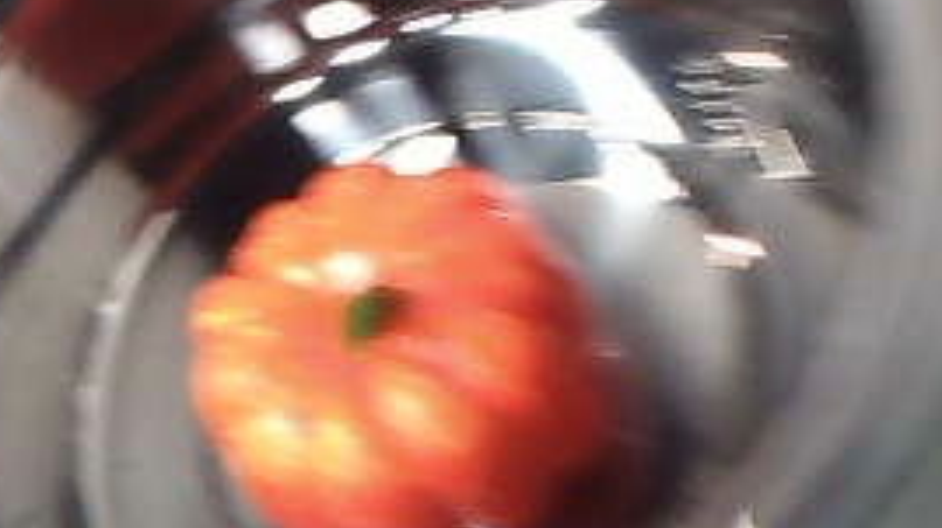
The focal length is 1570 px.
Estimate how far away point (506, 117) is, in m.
0.378
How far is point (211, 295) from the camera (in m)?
0.317
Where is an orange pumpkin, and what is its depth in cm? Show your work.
Position in the image: (404, 386)
Endpoints: (240, 478), (563, 263)
Span in pixels = √((563 - 240)² + (478 - 263)²) = 388 px
Actual span ≈ 7.5 cm
Distance = focal length × actual span / span in pixels = 1570 × 7.5 / 388 = 30.3 cm
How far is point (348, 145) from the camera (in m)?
0.391
